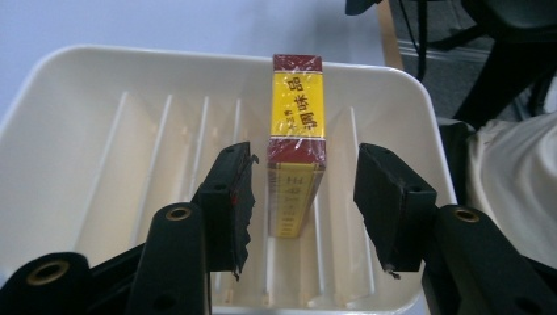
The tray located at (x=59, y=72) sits 17 centimetres from the camera.
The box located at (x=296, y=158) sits 11 centimetres from the camera.
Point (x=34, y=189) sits 16 centimetres from the camera.
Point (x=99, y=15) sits 33 centimetres from the camera.
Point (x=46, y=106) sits 17 centimetres from the camera.
